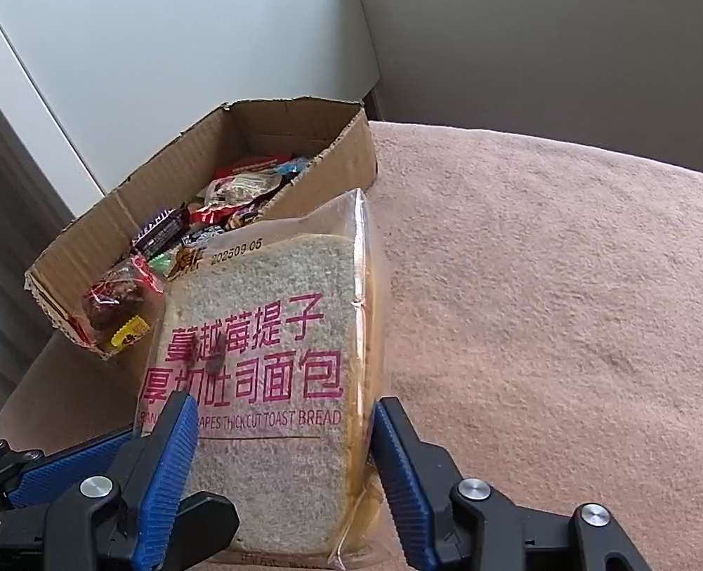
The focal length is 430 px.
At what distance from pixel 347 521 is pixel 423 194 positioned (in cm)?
26.8

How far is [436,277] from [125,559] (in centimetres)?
23.6

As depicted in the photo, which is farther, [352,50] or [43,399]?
[352,50]

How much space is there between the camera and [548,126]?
73.5 centimetres

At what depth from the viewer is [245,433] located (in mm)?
111

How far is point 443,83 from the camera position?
0.772m

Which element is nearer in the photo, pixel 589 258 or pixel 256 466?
pixel 256 466

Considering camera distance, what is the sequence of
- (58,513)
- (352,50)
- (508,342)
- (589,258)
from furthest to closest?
(352,50) → (589,258) → (508,342) → (58,513)

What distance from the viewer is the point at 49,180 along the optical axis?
291 mm

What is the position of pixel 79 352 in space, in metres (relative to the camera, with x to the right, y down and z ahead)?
(-0.213, 0.054, 0.289)

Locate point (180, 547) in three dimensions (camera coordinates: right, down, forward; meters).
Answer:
(-0.038, 0.062, 0.083)

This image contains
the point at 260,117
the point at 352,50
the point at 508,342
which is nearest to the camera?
the point at 508,342

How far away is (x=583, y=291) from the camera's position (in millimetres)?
236

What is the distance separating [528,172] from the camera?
0.319 metres

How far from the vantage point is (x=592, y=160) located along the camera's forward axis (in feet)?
1.029

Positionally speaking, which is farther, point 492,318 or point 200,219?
point 200,219

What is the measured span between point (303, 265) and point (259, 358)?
0.094 ft

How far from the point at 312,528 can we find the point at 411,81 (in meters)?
0.855

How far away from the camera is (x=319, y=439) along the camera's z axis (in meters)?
0.104

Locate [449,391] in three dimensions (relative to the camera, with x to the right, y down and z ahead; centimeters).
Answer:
(5.2, 5.3, 21.4)

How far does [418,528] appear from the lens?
7.4 cm

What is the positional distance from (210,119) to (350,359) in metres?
0.351

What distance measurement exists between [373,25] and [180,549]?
2.851 ft
